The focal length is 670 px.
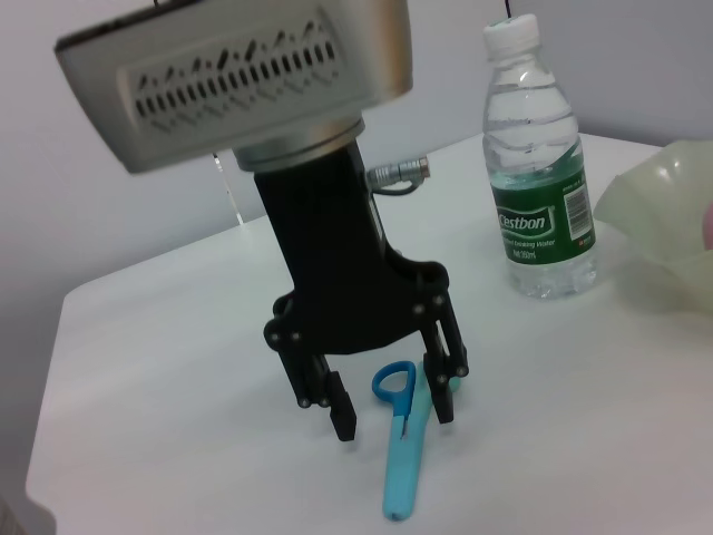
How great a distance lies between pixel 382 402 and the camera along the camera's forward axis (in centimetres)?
39.9

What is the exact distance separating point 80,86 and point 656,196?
1.244 feet

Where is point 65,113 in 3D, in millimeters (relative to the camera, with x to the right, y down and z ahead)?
(-319, -167, 728)

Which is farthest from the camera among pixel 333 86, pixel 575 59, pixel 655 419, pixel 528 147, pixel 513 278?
pixel 575 59

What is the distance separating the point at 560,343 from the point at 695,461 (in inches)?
4.65

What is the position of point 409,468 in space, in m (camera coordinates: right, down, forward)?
(0.023, 0.099, 0.336)

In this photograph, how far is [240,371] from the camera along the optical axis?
48.4 centimetres

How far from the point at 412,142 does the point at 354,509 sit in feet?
2.008

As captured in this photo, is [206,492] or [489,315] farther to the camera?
[489,315]

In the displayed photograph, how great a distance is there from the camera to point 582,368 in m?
0.378

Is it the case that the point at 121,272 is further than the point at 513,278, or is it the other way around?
the point at 121,272

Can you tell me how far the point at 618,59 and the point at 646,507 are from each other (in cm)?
53.2

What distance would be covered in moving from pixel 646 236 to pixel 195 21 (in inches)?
12.71

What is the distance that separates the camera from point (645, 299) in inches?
16.64

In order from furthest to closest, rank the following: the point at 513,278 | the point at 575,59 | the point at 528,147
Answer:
the point at 575,59 → the point at 513,278 → the point at 528,147

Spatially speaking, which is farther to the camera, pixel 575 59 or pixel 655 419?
pixel 575 59

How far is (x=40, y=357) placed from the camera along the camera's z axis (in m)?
0.802

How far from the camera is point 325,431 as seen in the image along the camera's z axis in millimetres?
390

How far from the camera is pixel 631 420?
0.331 meters

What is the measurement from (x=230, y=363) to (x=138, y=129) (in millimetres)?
299

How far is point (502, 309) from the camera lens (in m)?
0.459

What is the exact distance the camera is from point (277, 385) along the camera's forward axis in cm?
45.1

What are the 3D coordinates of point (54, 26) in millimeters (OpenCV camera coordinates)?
(-318, -249, 698)
